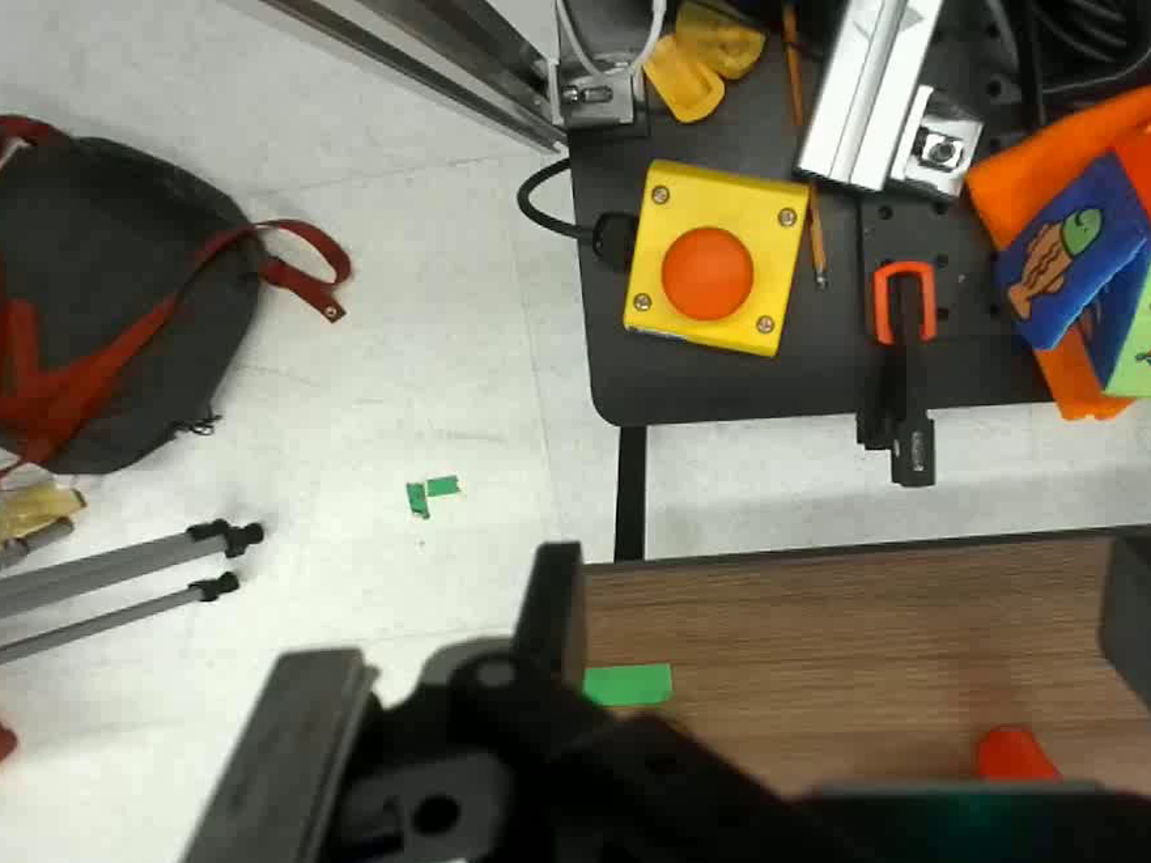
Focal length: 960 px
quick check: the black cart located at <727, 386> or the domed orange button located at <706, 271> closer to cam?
That's the domed orange button.
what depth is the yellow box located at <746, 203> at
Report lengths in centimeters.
About 42.1 centimeters.
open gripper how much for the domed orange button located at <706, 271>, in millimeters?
Maybe 39 millimeters.
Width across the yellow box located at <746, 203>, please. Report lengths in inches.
I'd say 2.8 inches.
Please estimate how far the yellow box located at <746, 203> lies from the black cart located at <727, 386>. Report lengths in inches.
I get 4.5 inches.
